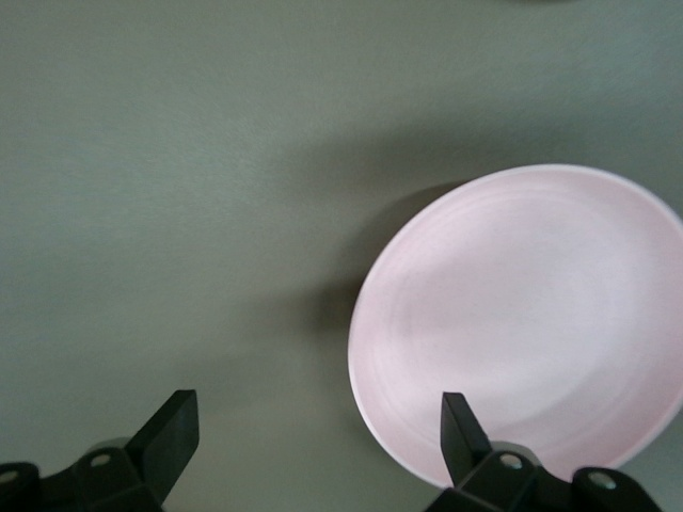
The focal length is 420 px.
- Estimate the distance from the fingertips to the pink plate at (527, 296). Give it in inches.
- It measures 6.0 inches.
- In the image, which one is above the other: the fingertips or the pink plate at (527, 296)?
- In the image, the pink plate at (527, 296) is above the fingertips.
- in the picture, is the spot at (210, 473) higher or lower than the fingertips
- The spot at (210, 473) is lower in the picture.
